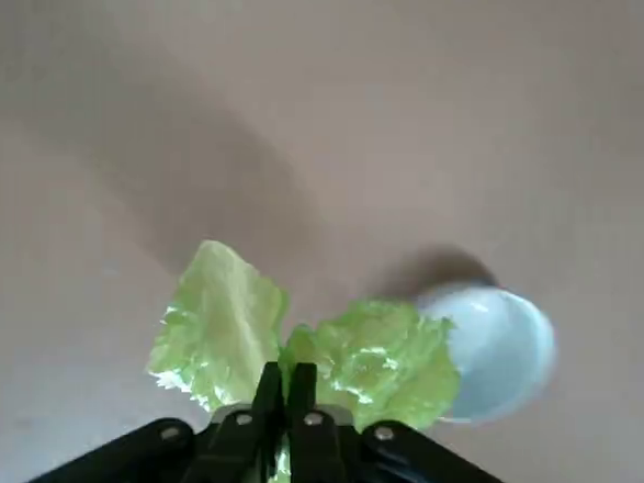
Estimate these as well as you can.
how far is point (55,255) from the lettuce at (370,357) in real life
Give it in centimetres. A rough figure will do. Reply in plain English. Best guess: 27 cm.
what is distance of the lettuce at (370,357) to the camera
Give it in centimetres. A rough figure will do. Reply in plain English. It's about 16 cm away.
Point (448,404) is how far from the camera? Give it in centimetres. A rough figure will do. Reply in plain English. About 17 cm.
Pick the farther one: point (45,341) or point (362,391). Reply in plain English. Point (45,341).
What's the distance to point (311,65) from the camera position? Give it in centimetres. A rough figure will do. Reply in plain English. Estimated at 29 cm.
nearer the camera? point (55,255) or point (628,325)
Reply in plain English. Point (55,255) is closest.
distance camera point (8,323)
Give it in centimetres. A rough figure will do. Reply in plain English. About 33 cm from the camera.
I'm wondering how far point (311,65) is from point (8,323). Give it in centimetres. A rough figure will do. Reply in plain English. The distance is about 31 cm.
